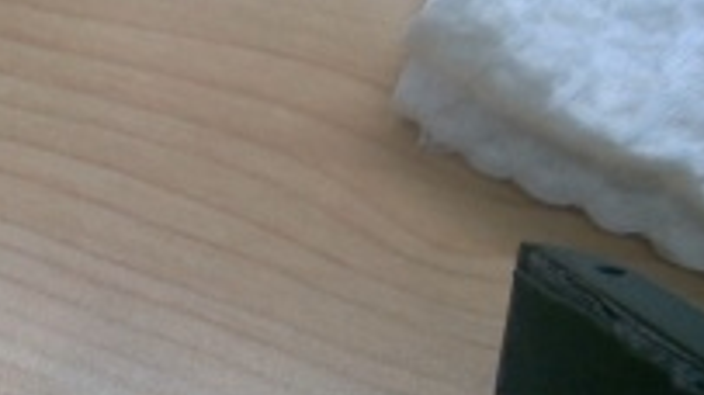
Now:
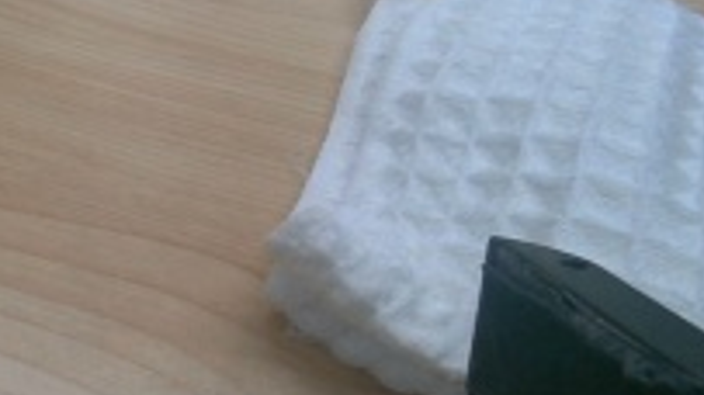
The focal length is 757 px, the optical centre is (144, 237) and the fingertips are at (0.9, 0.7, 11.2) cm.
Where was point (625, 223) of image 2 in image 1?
out of view
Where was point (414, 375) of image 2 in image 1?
[576, 180]
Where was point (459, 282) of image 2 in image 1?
[635, 73]
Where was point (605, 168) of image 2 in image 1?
out of view
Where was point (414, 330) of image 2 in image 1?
[596, 115]
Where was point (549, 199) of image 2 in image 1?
out of view
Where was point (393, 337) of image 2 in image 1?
[573, 121]
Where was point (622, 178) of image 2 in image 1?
out of view
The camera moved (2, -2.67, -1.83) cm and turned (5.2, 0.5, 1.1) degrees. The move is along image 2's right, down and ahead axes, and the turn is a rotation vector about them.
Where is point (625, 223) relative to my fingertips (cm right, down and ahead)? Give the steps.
In image 1: out of view, so can't triangulate
Depth by eye ≈ 15.0 cm
Right of the camera = (x - centre x) × depth / focal length = (625 - 144) × 15.0 / 757 = 9.5 cm
Down from the camera = (y - centre y) × depth / focal length = (223 - 237) × 15.0 / 757 = -0.3 cm
Offset = (right, down, depth) - fingertips = (9.5, -0.3, 15.0) - (0.9, 0.7, 11.2) = (8.6, -1.0, 3.8) cm
Between the fingers? no
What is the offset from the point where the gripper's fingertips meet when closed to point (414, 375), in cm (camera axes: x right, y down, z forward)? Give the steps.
In image 1: (576, 180)
Lens distortion: small
Corrected for the turn = (576, 180) rotated by (-5.2, -0.5, -1.1) degrees = (565, 241)
Shift in x = 565 - 414 = 151 px
Pixels from centre = 565 - 144 = 421 px
Depth = (focal length × move right - pixels from centre × move ahead) / shift = (757 × 2 - 421 × (-1.83)) / 151 = (1514 - (-770.43)) / 151 = 2284.43 / 151 = 15.1 cm
Right of the camera = (x - centre x) × depth / focal length = (414 - 144) × 15.1 / 757 = 5.4 cm
Down from the camera = (y - centre y) × depth / focal length = (375 - 237) × 15.1 / 757 = 2.8 cm
Offset = (right, down, depth) - fingertips = (5.4, 2.8, 15.1) - (0.9, 0.7, 11.2) = (4.5, 2.1, 3.9) cm
Between the fingers? no
